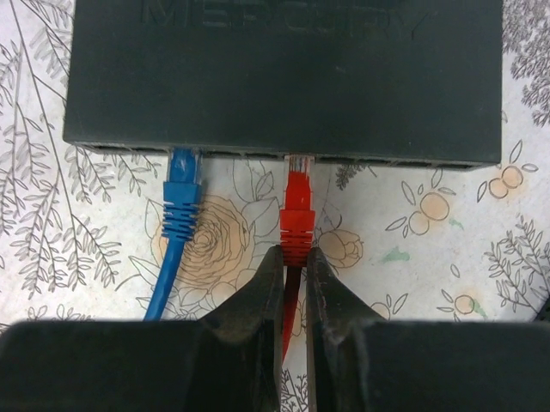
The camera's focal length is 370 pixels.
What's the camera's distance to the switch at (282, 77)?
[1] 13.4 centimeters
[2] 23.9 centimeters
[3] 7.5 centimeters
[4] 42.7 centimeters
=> [1] 13.4 centimeters
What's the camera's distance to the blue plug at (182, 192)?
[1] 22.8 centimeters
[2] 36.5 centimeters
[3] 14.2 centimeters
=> [3] 14.2 centimeters
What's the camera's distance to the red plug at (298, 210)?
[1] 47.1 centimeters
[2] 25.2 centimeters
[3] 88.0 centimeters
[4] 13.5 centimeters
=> [4] 13.5 centimeters
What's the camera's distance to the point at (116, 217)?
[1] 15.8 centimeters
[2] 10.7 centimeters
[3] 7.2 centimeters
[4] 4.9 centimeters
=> [1] 15.8 centimeters
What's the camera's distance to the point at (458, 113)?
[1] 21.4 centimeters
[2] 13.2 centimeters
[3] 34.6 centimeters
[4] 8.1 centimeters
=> [2] 13.2 centimeters
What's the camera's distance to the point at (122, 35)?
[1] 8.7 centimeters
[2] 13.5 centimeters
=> [2] 13.5 centimeters
